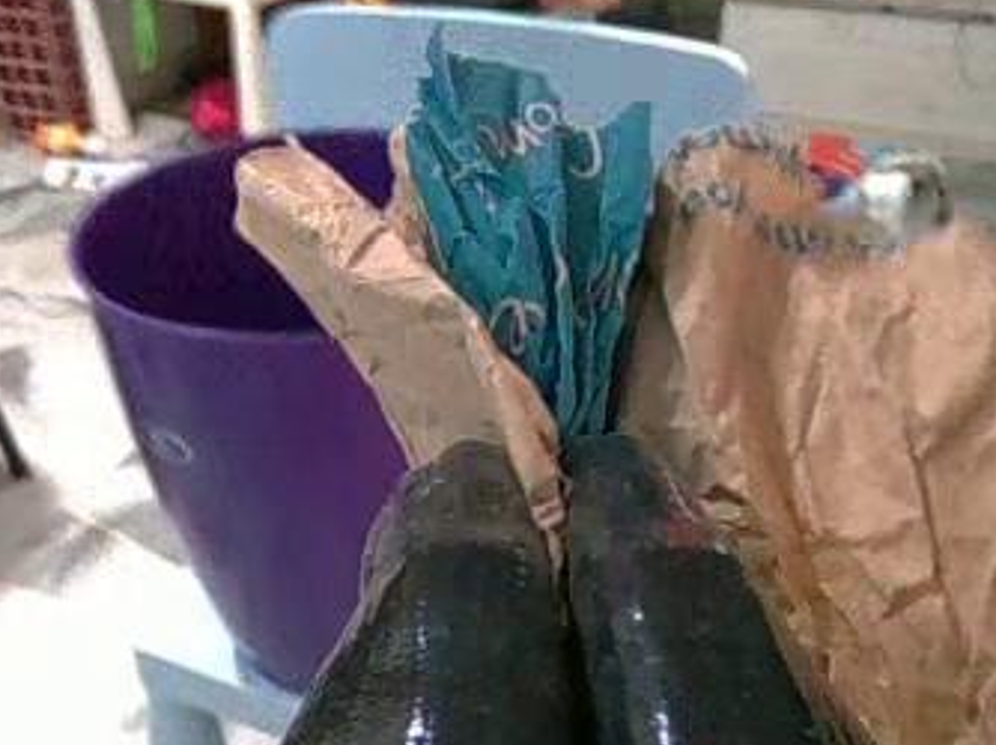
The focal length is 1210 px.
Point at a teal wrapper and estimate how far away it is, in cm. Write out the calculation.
Location: (523, 227)
Edges: (426, 226), (638, 263)
Apparent size = √((638 - 426)² + (263 - 226)²) = 215 px
Actual size ≈ 2.0 cm
Depth = focal length · actual size / apparent size = 1210 · 2.0 / 215 = 11.3 cm
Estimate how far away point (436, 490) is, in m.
0.080
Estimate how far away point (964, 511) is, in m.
0.107
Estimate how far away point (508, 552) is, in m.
0.071
